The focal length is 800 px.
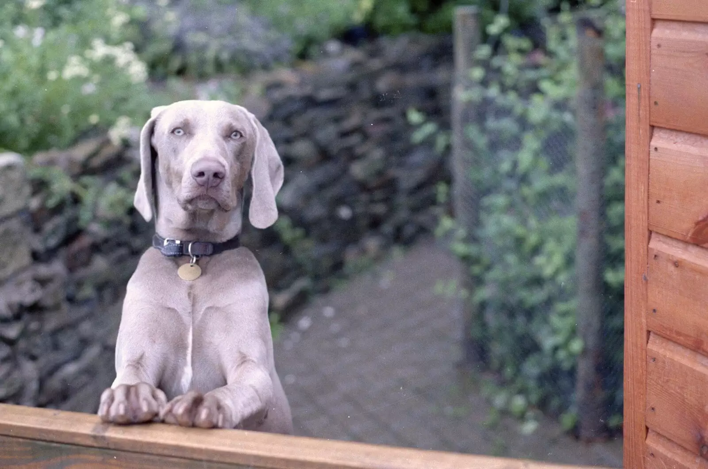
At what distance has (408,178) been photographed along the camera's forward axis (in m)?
6.47

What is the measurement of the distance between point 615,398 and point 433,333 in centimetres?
137

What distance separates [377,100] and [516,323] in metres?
2.31

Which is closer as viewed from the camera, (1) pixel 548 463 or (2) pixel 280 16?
(1) pixel 548 463

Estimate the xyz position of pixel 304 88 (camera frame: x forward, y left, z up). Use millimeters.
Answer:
(5324, 330, 980)

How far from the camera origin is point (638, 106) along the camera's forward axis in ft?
5.16

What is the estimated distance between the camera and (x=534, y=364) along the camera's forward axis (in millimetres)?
4352

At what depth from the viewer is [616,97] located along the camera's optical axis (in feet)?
12.5

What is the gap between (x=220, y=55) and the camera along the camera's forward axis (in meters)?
4.91

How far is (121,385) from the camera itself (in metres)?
1.48

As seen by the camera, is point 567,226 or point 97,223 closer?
point 97,223

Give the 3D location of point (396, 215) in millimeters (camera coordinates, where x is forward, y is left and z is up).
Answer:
(6367, -342, 156)

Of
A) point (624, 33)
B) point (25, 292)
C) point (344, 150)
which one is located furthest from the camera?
point (344, 150)

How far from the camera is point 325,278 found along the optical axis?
18.1 ft

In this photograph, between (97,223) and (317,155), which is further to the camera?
(317,155)

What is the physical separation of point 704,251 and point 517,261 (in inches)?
113

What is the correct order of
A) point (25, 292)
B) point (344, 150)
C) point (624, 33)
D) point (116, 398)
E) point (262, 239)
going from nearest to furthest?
point (116, 398), point (25, 292), point (624, 33), point (262, 239), point (344, 150)

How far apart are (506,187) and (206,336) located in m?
3.09

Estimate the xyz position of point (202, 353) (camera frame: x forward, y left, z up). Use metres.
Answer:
(1.59, 0.30, -0.24)

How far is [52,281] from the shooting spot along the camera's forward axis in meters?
3.12

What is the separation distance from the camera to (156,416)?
1.49 metres

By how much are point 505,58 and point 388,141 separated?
5.70 feet

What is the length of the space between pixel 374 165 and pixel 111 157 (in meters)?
2.85
